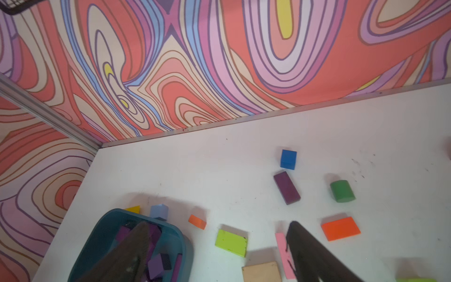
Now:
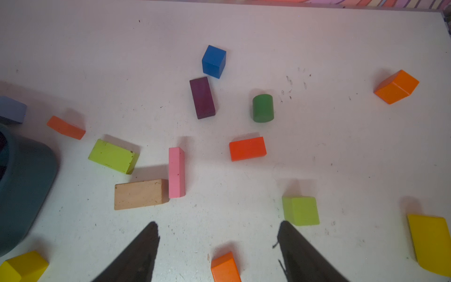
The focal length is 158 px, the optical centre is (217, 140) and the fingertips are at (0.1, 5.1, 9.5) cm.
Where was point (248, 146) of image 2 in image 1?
[340, 226]
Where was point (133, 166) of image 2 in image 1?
[246, 249]
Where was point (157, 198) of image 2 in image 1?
[276, 279]
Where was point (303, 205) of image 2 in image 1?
out of view
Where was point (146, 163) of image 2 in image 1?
[255, 246]
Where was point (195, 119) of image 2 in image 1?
[285, 205]
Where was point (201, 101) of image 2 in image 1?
[287, 191]
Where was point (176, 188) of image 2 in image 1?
[289, 270]
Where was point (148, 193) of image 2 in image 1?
[268, 274]
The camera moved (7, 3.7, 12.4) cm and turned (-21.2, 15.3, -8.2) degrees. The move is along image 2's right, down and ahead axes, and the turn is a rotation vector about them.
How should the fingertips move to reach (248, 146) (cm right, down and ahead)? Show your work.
Match in image 1: (340, 226)
Lens distortion: small, but non-square pixels can throw off triangulation
Depth ≈ 23.1 cm
Right of the camera = (x - centre x) · depth / focal length = (248 - 217) · 23.1 / 158 = 4.5 cm
Down from the camera = (y - centre y) · depth / focal length = (146 - 140) · 23.1 / 158 = 0.9 cm
Offset = (right, down, depth) - fingertips = (4.5, 0.9, 23.1) - (0.1, 5.1, 9.5) = (4.4, -4.2, 13.6) cm
Between the fingers? no
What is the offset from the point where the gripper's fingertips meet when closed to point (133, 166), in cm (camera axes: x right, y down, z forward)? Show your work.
Match in image 1: (246, 249)
Lens distortion: small
Without the rotation = (246, 249) rotated by (21.2, -15.3, 8.2) degrees = (192, 177)
Shift in x = 192 - 133 = 59 px
Pixels from centre = 192 - 217 = -25 px
Depth = (focal length · move right - pixels from centre · move ahead) / shift = (158 · 7 - (-25) · 12.4) / 59 = (1106 - (-310)) / 59 = 1416 / 59 = 24.0 cm
Right of the camera ≈ -12.7 cm
Down from the camera ≈ 3.6 cm
Offset = (right, down, depth) - fingertips = (-12.7, 3.6, 24.0) - (0.1, 5.1, 9.5) = (-12.8, -1.5, 14.5) cm
Between the fingers? no
